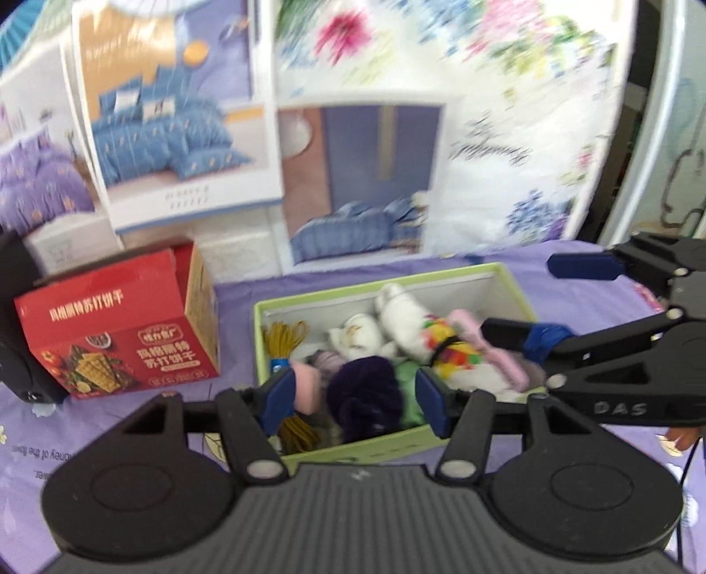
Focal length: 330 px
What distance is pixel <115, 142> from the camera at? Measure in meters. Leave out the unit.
0.235

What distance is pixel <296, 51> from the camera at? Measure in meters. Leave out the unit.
0.244

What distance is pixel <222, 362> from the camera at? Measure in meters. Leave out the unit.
0.357

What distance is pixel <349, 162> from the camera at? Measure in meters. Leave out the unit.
0.329

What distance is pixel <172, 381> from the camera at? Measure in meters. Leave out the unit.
0.326

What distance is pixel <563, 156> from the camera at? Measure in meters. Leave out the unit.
0.393

